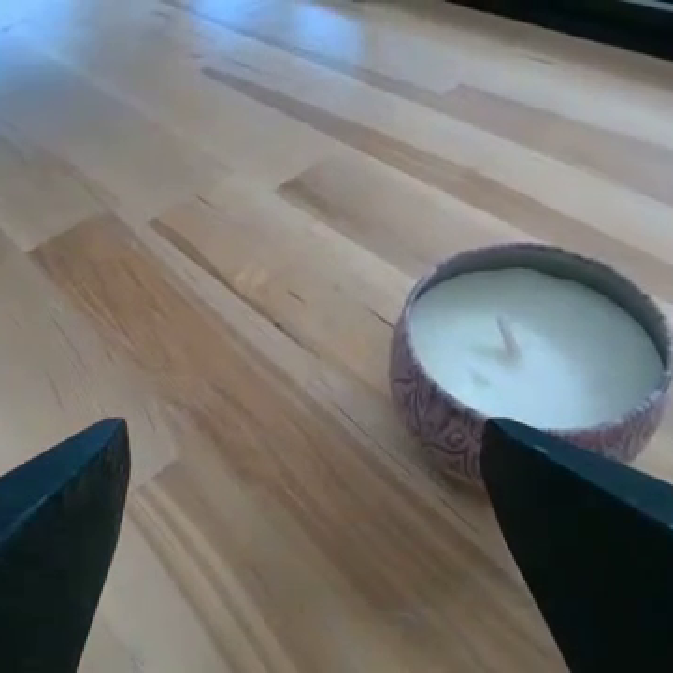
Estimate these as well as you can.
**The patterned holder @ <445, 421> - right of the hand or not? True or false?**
True

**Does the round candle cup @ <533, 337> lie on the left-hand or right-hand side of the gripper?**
Right!

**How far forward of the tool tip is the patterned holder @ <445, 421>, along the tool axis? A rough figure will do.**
Looks like 2 cm.

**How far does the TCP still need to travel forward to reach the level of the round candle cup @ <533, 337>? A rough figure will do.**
About 4 cm, forward only.

